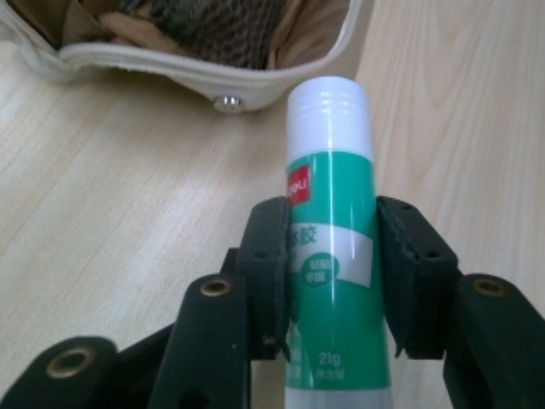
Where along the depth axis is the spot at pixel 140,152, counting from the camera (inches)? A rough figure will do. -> 5 in
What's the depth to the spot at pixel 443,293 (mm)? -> 71 mm
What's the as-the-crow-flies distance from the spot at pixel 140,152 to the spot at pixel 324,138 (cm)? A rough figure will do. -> 7 cm
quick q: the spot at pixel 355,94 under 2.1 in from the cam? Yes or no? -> no
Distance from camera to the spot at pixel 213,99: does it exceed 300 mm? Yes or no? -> no
